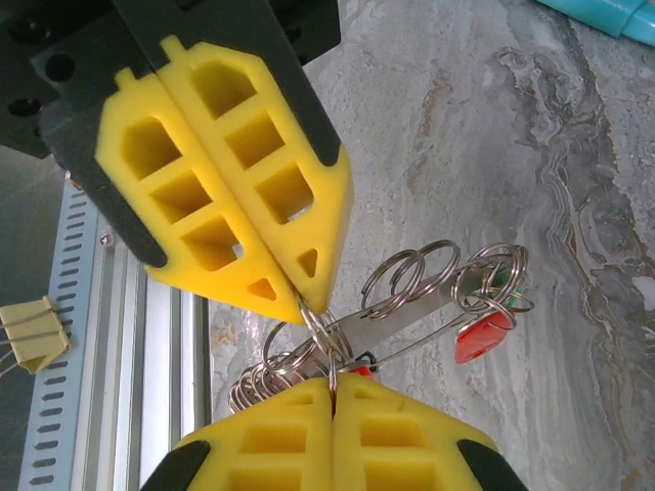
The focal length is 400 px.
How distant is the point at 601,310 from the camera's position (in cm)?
24.8

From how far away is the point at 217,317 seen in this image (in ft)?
0.959

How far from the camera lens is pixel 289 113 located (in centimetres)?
8.2

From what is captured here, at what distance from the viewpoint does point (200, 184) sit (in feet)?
0.287

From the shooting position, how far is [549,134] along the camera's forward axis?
0.302m

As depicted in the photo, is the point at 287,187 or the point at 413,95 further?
the point at 413,95

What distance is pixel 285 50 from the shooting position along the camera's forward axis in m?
0.080

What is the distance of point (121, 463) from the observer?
26.4cm

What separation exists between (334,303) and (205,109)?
21.4 cm

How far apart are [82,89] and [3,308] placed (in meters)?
0.298

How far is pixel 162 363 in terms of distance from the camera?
287 millimetres

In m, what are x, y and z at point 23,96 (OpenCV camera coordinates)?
(-0.069, -0.034, 0.090)

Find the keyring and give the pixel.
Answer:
(409, 296)

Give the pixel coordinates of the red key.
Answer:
(481, 339)

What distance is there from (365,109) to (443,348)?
0.676 ft

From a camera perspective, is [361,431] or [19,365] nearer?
[361,431]

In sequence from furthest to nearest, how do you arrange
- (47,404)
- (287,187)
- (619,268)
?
(47,404) > (619,268) > (287,187)

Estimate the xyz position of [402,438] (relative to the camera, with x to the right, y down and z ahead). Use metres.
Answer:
(0.013, 0.035, 0.072)

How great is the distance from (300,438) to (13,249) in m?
0.394
